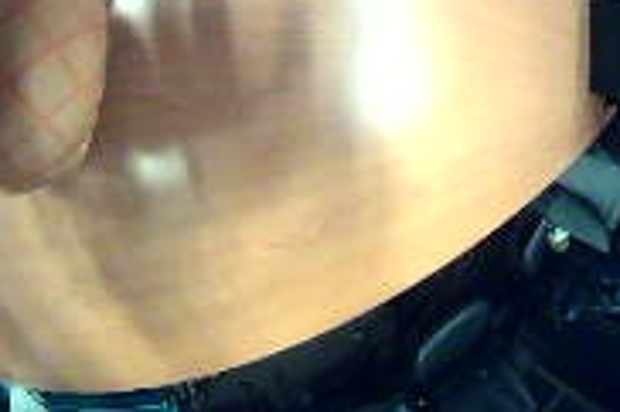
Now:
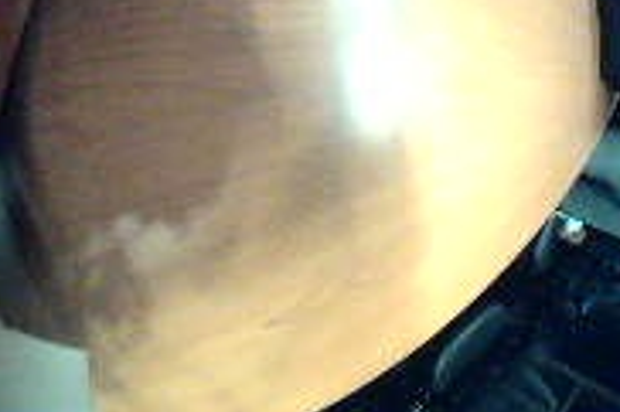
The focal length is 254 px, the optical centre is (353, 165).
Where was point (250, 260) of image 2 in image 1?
[264, 194]
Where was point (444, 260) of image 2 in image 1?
[408, 224]
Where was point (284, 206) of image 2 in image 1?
[290, 159]
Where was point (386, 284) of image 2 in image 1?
[359, 232]
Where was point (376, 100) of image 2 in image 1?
[355, 97]
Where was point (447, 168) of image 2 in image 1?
[410, 150]
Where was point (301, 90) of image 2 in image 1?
[307, 87]
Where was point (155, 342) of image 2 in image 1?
[187, 251]
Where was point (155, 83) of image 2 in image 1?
[220, 76]
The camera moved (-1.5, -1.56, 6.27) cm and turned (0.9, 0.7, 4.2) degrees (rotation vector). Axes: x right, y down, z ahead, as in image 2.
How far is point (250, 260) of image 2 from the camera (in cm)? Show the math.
Match in image 1: (264, 194)
Lens distortion: too large to triangulate
Depth ≈ 10.5 cm
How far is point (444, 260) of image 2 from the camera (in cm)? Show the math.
Match in image 1: (408, 224)
Lens distortion: too large to triangulate
Depth ≈ 18.8 cm
